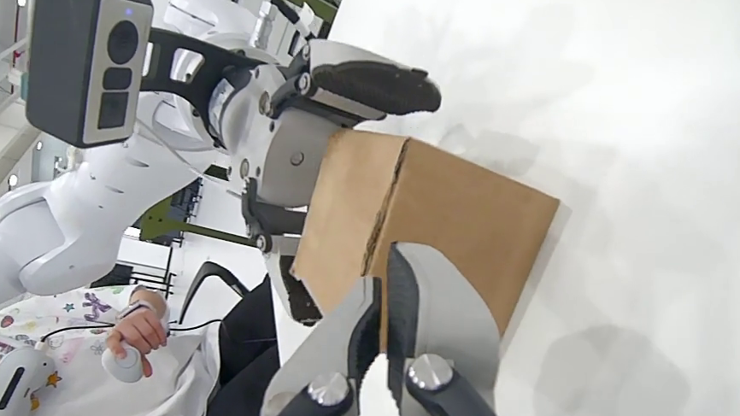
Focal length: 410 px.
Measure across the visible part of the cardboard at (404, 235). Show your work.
True size ≈ 11.1 cm
Edge pixels: (309, 208), (529, 272)
Size in the image = √((529 - 309)² + (272 - 208)²) = 229 px
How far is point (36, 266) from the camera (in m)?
0.418
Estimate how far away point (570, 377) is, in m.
0.159
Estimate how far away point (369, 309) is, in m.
0.110
